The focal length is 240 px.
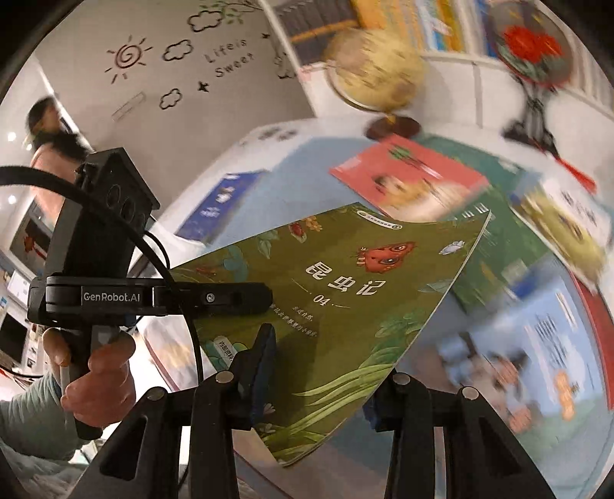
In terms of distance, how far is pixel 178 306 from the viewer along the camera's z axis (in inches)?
4.42

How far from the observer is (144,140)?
1082mm

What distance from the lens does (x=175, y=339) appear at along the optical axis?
326mm

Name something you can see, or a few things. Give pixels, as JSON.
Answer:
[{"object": "blue book", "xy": [537, 357]}, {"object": "globe", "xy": [376, 69]}]

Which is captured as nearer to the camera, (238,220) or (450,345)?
(450,345)

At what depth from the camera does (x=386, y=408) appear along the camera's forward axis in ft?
0.227

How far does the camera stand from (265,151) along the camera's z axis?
0.618 m

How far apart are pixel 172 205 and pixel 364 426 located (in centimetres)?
78.3

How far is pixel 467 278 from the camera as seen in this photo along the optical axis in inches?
8.23

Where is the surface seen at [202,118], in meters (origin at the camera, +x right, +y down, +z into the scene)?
(-0.757, -1.075, 1.305)

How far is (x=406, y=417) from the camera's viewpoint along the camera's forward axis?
2.29 inches

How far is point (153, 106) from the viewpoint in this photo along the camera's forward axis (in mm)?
1013

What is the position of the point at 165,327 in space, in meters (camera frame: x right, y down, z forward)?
(-0.250, 0.101, 0.349)

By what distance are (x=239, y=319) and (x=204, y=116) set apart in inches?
69.56

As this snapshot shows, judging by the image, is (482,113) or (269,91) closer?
(482,113)

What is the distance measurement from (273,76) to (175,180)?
4.217ft

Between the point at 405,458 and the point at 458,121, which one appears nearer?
the point at 405,458

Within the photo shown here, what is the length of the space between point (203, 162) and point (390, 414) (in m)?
1.792
